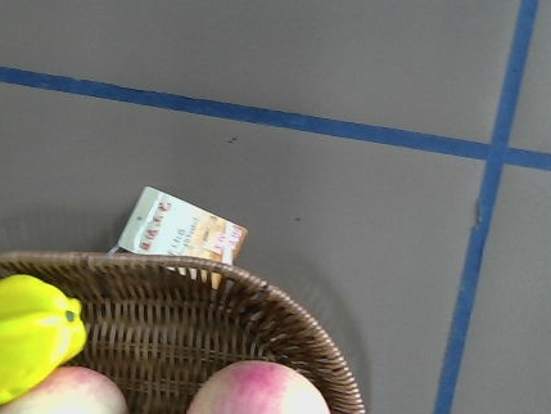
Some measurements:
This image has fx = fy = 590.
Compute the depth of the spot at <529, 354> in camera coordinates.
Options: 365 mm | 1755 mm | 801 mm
365 mm
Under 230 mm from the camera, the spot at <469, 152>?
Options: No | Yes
No
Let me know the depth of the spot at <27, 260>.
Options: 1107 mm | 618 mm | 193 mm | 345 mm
345 mm
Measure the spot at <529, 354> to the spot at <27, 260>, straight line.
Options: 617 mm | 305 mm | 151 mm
305 mm
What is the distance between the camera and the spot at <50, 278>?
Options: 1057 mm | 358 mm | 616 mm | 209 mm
358 mm
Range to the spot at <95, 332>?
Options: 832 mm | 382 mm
382 mm
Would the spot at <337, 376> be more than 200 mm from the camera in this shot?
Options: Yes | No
Yes
